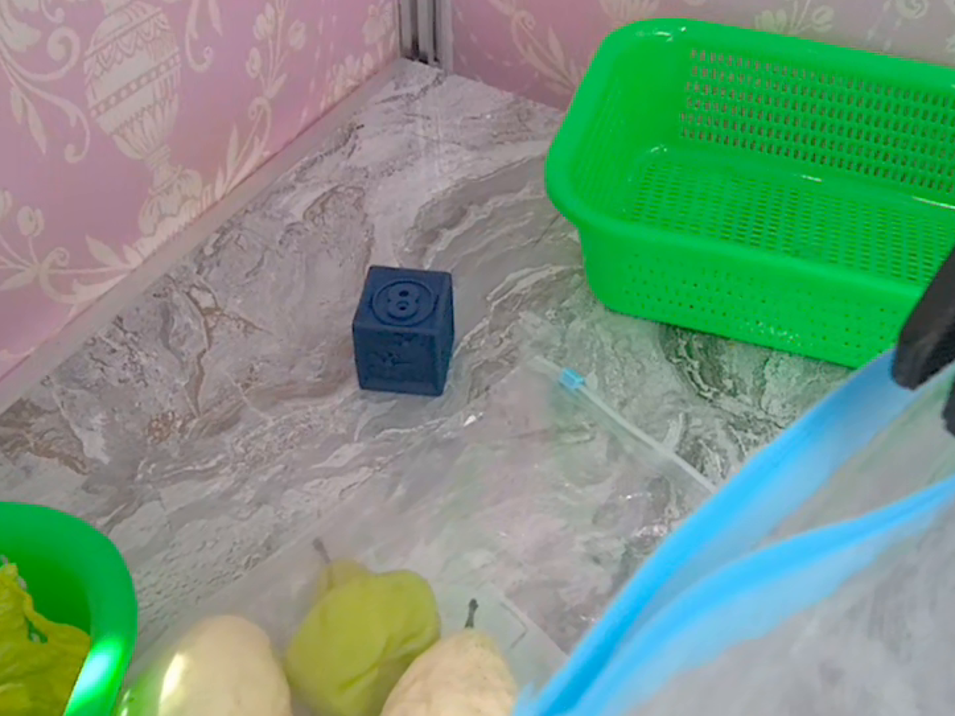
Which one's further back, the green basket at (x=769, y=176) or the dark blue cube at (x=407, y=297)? The green basket, it's more distant.
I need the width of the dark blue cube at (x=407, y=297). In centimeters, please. I'd say 6.1 centimeters.
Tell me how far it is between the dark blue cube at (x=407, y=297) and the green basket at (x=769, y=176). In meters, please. Just about 0.341 meters.
